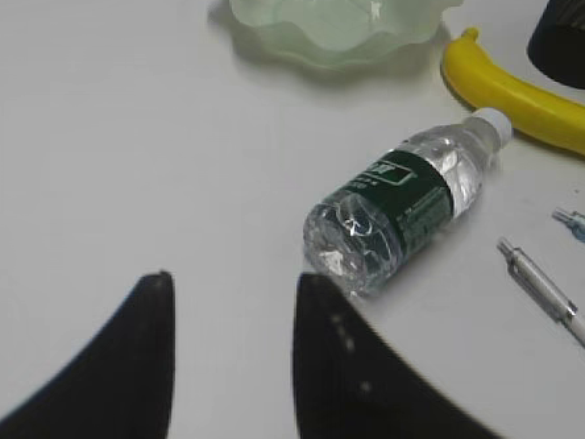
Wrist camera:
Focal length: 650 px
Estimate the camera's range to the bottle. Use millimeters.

About 378 millimeters.

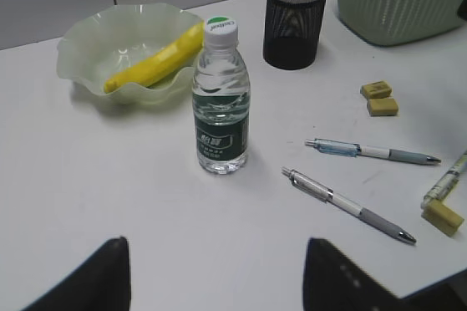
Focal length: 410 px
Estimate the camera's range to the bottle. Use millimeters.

About 391 millimeters.

